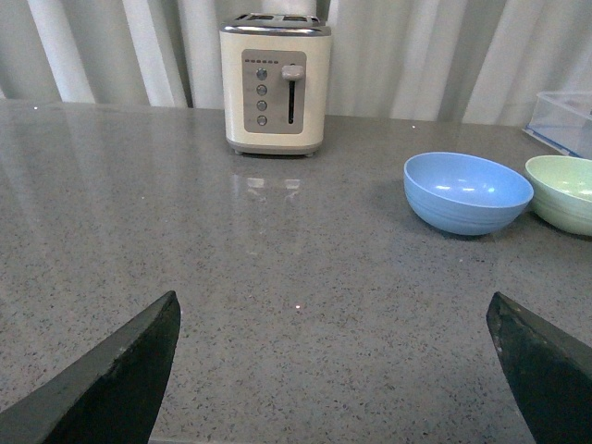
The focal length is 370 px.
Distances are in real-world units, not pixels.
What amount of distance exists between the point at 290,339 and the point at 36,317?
0.203m

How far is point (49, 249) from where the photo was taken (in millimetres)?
368

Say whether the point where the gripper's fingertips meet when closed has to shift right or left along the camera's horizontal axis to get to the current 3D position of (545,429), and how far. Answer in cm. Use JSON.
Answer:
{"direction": "right", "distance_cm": 4.7}

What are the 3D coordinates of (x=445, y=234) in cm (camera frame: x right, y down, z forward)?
(17.1, 0.8, 42.2)

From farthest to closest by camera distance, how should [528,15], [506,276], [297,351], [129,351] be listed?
[528,15] → [506,276] → [297,351] → [129,351]

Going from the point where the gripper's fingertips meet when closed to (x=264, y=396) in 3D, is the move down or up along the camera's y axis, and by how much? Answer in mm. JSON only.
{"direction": "down", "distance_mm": 90}

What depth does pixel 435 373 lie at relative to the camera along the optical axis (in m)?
0.263

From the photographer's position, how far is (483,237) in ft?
1.377

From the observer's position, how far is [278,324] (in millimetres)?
296

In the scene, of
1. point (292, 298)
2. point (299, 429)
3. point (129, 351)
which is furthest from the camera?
point (292, 298)

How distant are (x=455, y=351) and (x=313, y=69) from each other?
0.391 m

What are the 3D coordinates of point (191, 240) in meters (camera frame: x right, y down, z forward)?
(-0.111, 0.013, 0.393)

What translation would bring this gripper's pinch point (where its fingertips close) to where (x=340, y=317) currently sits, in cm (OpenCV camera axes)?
(2.8, 5.3, 20.4)

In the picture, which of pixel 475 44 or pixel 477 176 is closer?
pixel 477 176

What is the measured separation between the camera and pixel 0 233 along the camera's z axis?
38.8 centimetres

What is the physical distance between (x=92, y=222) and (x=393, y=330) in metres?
0.340

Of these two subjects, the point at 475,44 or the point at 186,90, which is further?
the point at 186,90

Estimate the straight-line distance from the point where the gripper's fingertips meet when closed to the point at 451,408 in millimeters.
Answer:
193

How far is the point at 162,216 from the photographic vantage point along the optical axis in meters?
0.429

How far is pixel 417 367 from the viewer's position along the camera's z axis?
266 mm

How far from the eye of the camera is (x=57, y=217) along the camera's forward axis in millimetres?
420

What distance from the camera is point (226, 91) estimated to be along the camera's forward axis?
0.532 meters

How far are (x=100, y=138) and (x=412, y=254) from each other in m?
0.567

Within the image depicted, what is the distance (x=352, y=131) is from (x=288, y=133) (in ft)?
0.739

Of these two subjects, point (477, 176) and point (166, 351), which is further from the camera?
point (477, 176)

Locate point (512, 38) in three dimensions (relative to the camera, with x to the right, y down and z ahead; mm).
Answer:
(415, -361, 699)

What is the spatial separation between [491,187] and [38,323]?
19.22 inches
